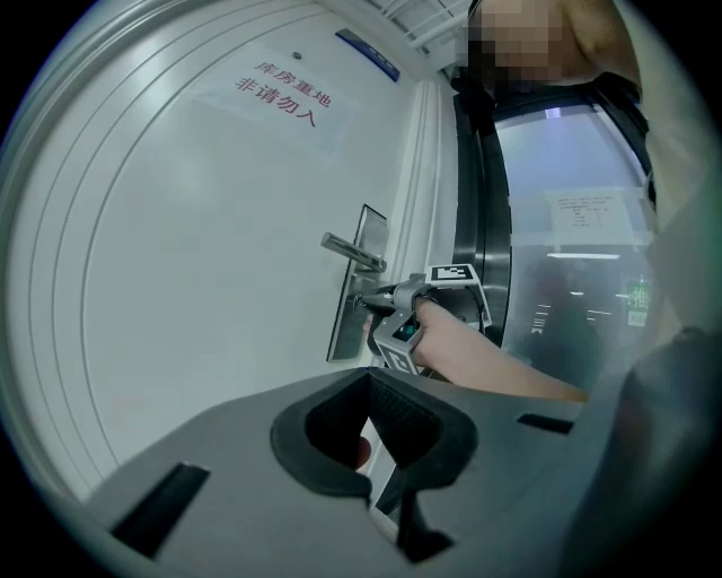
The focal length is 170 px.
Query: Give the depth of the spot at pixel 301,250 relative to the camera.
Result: I'd estimate 27.3 cm.
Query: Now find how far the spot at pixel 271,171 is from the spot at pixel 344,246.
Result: Estimated: 17.9 cm.
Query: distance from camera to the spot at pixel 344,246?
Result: Depth: 25.0 cm.
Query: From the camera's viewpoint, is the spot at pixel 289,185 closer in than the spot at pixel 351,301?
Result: Yep
